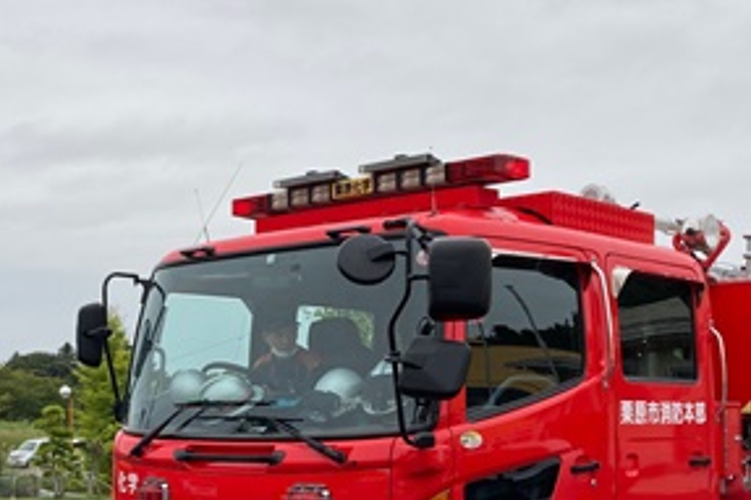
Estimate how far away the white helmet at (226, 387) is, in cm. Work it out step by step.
Edge pixels: (205, 386), (255, 391)
Real size ≈ 21.8 cm
Size in the image = √((255 - 205)² + (391 - 386)²) = 50 px
Focal length ≈ 1160 px
Distance from the camera = focal length × real size / size in the image = 1160 × 21.8 / 50 = 505.8 cm
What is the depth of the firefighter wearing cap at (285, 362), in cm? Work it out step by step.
Edge pixels: (284, 319), (284, 397)
Real size ≈ 32.6 cm
Size in the image = 397 - 319 = 78 px
Distance from the camera = focal length × real size / size in the image = 1160 × 32.6 / 78 = 484.8 cm
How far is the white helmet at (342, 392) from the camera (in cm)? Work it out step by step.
Edge pixels: (313, 386), (361, 386)
Real size ≈ 19.4 cm
Size in the image = 361 - 313 = 48 px
Distance from the camera = focal length × real size / size in the image = 1160 × 19.4 / 48 = 468.8 cm
